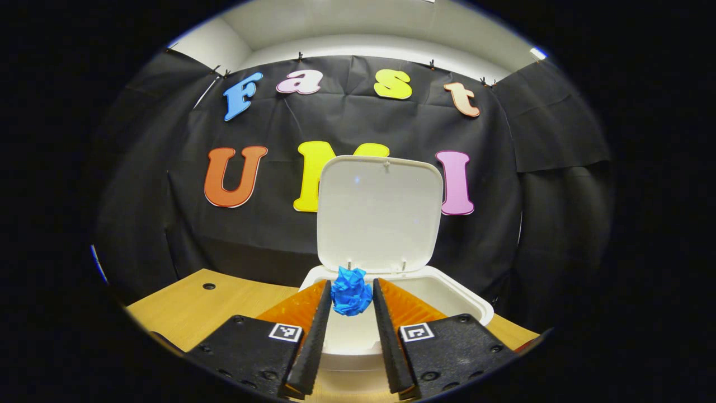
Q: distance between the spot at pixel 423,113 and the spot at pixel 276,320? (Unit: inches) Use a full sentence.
The segment joining the spot at pixel 423,113 and the spot at pixel 276,320 has a length of 31.1 in.

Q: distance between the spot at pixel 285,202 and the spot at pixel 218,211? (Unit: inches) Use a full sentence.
The segment joining the spot at pixel 285,202 and the spot at pixel 218,211 has a length of 11.8 in.

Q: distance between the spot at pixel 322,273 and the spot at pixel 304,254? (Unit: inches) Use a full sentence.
The segment joining the spot at pixel 322,273 and the spot at pixel 304,254 has a length of 14.6 in.

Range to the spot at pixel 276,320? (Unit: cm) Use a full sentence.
Seen from the camera, the spot at pixel 276,320 lies at a depth of 7.2 cm.

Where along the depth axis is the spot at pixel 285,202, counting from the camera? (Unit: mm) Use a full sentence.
In camera coordinates, the spot at pixel 285,202 has a depth of 593 mm.

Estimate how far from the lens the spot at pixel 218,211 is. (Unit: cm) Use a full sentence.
The distance from the camera to the spot at pixel 218,211 is 55.4 cm.

